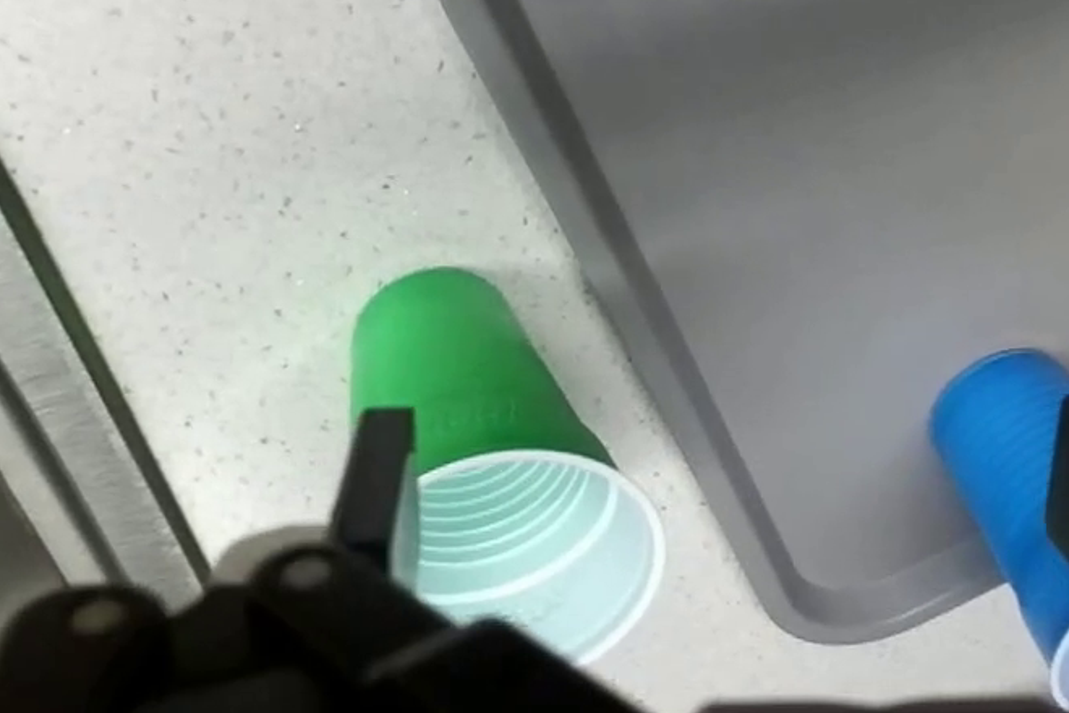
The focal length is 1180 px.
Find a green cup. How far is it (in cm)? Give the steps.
Position in the image: (535, 550)
Edges: (362, 313), (601, 652)
Span in pixels = √((601 - 362)² + (652 - 313)²) = 415 px
True span ≈ 13.1 cm
Depth = focal length · true span / span in pixels = 1180 · 13.1 / 415 = 37.2 cm
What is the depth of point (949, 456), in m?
0.470
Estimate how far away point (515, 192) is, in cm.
38.8
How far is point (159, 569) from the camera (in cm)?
43.9
